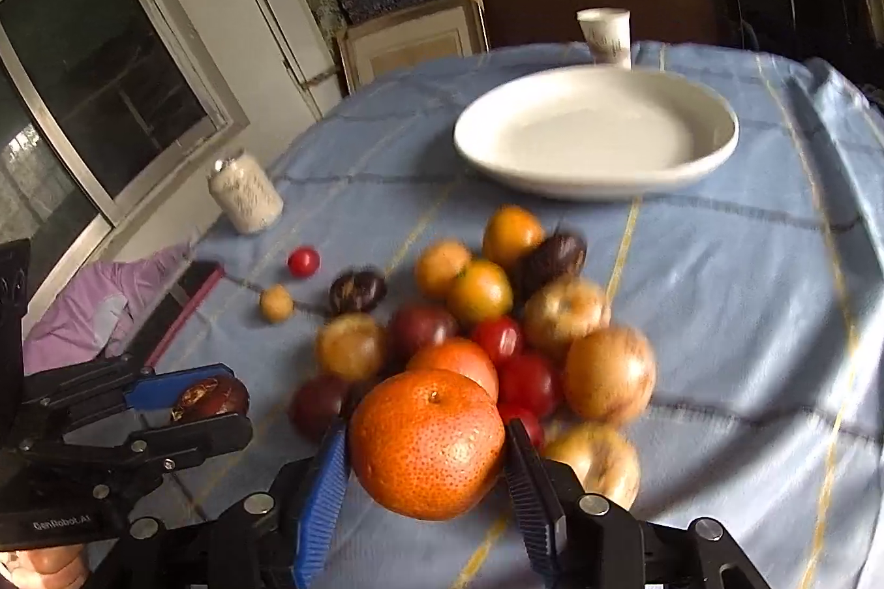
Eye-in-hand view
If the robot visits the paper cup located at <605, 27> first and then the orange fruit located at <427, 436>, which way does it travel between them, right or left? left
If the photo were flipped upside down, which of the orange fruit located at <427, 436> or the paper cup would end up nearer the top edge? the orange fruit
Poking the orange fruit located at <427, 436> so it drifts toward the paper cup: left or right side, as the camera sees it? left
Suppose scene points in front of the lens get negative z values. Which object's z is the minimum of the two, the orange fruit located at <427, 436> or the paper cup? the paper cup
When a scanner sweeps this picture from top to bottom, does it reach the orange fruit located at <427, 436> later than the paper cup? yes
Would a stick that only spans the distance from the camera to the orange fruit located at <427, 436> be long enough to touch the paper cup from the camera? no
